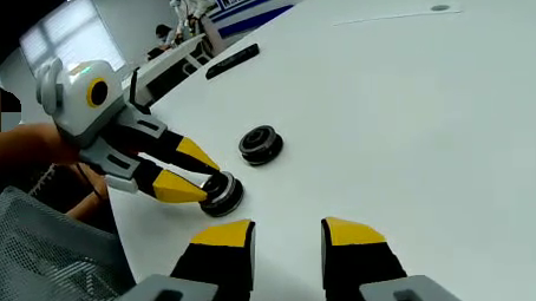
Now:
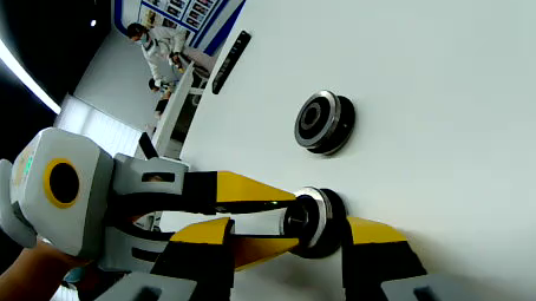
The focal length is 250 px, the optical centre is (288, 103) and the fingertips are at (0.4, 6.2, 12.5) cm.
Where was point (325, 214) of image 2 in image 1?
[228, 190]
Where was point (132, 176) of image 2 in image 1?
[132, 117]
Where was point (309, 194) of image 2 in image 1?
[227, 176]
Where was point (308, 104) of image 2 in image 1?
[258, 129]
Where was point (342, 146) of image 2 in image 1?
[261, 164]
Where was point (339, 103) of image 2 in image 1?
[274, 138]
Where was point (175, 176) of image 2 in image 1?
[158, 128]
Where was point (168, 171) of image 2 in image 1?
[155, 124]
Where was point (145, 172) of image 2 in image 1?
[141, 120]
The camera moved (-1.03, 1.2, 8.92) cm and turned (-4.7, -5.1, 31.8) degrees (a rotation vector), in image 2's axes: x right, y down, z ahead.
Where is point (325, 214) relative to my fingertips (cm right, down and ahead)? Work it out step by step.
In image 1: (228, 190)
Lens distortion: small
Corrected for the turn = (228, 190) rotated by (4.7, 5.1, -31.8) degrees = (298, 180)
Parallax in y = 180 - 214 = -34 px
Pixels from centre = 180 - 103 = 77 px
Depth = (focal length * move down - pixels from centre * move ahead) / parallax = (250 * 1.2 - 77 * 8.92) / (-34) = (300 - 686.84) / (-34) = -386.84 / (-34) = 11.4 cm
Right of the camera: about 1.8 cm
Down from the camera: about 5.5 cm
Offset = (right, down, depth) - fingertips = (1.8, 5.5, 11.4) - (0.4, 6.2, 12.5) = (1.4, -0.7, -1.1) cm
Between the fingers? yes
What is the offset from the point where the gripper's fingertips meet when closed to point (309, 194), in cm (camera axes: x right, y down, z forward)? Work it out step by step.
In image 1: (227, 176)
Lens distortion: too large to triangulate
Depth by eye: about 13.7 cm
Right of the camera: about 1.3 cm
Down from the camera: about 5.2 cm
Offset = (right, down, depth) - fingertips = (1.3, 5.2, 13.7) - (0.4, 6.2, 12.5) = (0.9, -1.0, 1.2) cm
Between the fingers? maybe
